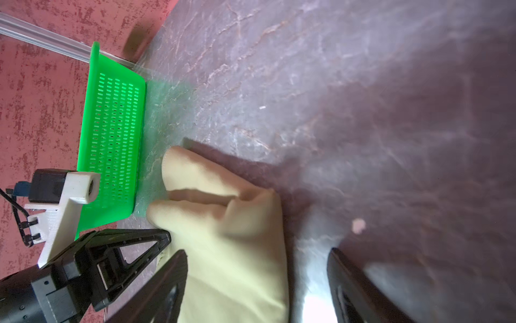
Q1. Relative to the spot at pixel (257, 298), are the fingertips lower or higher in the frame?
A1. higher

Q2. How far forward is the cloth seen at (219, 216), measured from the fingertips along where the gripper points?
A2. 1.8 inches

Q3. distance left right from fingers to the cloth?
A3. left: 1.0 inches

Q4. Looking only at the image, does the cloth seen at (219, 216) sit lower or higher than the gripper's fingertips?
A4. higher

